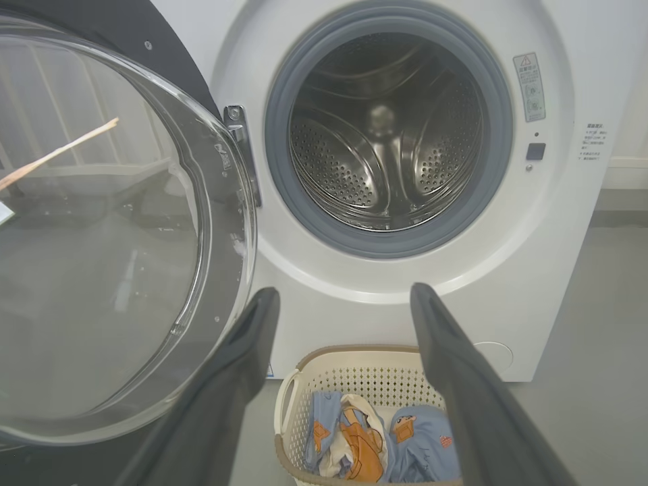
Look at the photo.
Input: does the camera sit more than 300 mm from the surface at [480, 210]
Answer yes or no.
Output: Yes.
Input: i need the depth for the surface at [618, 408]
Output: 551 mm.
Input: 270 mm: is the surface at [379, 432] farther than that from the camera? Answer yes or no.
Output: Yes.
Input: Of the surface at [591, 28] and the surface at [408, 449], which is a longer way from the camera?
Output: The surface at [408, 449].
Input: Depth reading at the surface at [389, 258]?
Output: 525 mm.
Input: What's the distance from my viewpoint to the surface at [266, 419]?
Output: 623 mm.
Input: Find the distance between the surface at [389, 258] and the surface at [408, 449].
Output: 280 mm.
